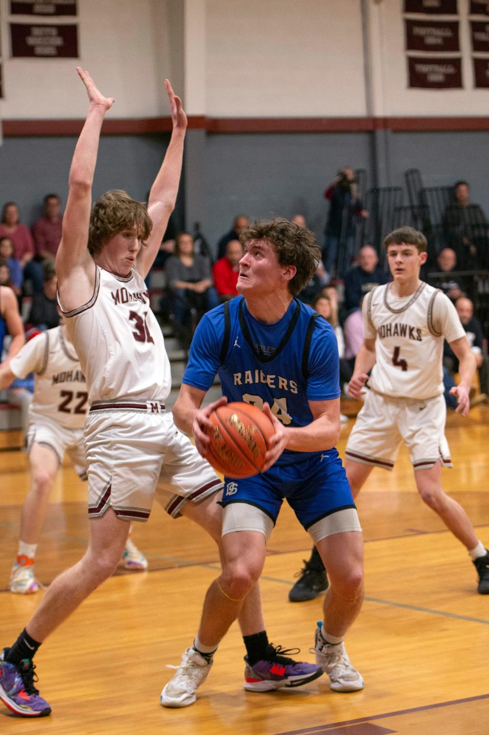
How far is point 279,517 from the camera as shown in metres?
7.87

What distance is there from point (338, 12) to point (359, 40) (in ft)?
1.86

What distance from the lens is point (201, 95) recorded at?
16.2 meters

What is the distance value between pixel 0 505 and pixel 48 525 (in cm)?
99

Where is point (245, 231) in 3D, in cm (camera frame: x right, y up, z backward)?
(0, 53, -410)

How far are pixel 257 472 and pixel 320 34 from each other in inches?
593

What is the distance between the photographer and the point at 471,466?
9773 mm

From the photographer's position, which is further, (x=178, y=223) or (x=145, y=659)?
(x=178, y=223)

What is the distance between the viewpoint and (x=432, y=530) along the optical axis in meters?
7.17

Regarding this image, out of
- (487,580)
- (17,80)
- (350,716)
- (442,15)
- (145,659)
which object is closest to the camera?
(350,716)

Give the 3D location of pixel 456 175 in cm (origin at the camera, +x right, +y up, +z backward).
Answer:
(378, 344, -1884)

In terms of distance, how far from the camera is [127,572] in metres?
6.30

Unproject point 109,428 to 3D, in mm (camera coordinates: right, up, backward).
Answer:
(-521, -237, -4074)

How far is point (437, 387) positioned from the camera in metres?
6.04

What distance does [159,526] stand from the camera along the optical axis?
7723mm

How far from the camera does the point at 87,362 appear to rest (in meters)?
4.09

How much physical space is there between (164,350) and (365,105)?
48.0 ft

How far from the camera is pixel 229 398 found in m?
4.20

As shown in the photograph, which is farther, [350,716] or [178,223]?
[178,223]

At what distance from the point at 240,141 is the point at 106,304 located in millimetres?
13541

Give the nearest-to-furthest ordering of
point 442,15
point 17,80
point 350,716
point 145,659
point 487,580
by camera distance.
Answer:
point 350,716, point 145,659, point 487,580, point 17,80, point 442,15

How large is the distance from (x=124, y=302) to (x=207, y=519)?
91 centimetres

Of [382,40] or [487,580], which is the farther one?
[382,40]
